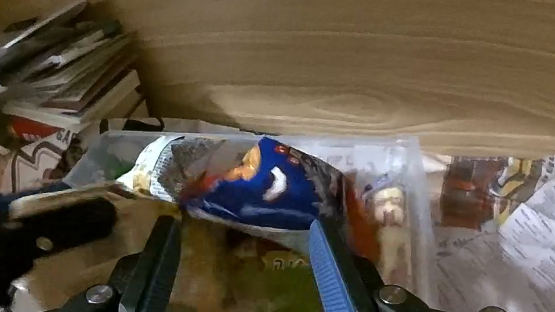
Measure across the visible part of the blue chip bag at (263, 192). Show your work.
True size ≈ 4.8 cm
Edges: (257, 226), (273, 139)
Apparent size = √((273 - 257)² + (226 - 139)²) = 88 px
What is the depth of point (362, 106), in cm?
30.7
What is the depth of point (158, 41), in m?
0.345
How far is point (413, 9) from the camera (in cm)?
23.8
